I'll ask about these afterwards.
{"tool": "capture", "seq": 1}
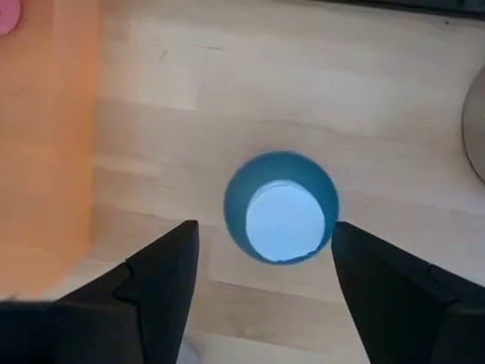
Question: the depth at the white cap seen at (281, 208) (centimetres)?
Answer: 11.5 cm

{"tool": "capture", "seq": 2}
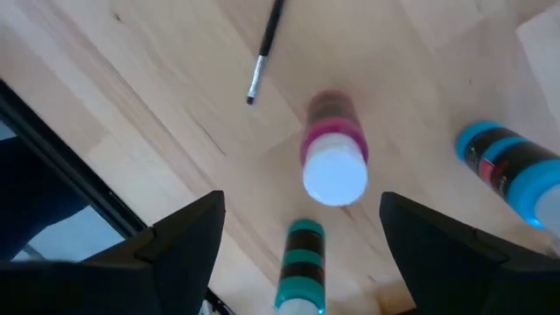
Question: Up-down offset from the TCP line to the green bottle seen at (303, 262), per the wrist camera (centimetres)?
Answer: 8.7 cm down

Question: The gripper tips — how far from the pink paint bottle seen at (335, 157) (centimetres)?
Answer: 2.2 cm

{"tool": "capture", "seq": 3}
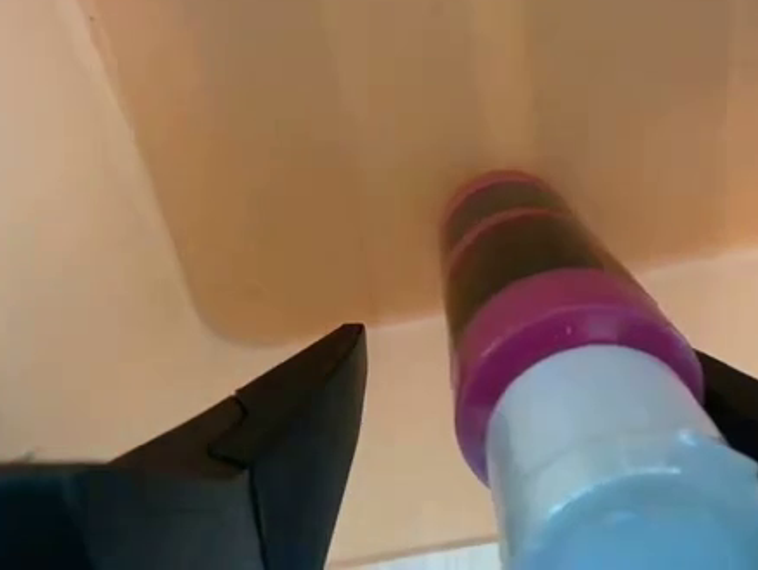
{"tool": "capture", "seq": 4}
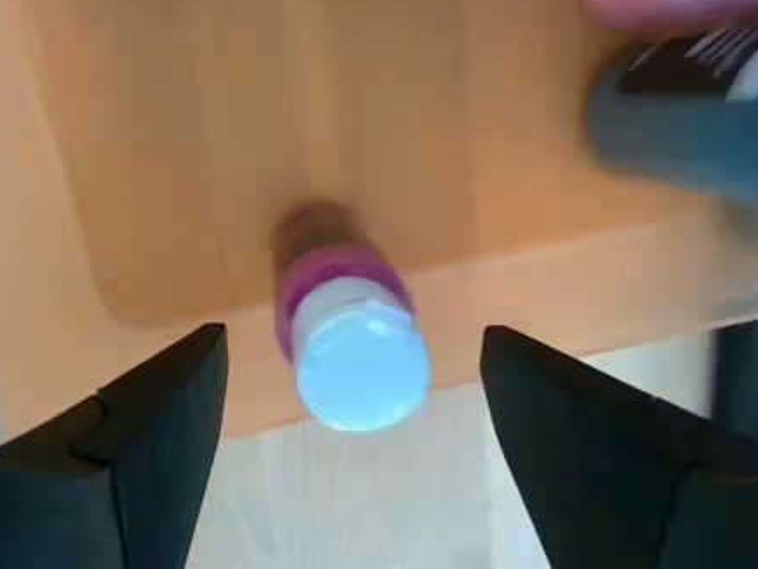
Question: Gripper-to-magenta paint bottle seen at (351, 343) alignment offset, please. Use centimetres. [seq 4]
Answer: 0.2 cm left, then 0.2 cm up

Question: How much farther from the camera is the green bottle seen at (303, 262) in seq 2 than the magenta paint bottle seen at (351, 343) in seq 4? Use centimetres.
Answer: 9.5 cm

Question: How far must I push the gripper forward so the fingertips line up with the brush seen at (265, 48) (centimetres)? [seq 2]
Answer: 10.9 cm

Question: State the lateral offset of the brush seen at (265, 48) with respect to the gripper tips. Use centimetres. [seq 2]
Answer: 2.0 cm left

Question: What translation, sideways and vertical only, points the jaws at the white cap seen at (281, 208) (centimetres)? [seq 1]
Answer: 0.5 cm right, then 0.6 cm up

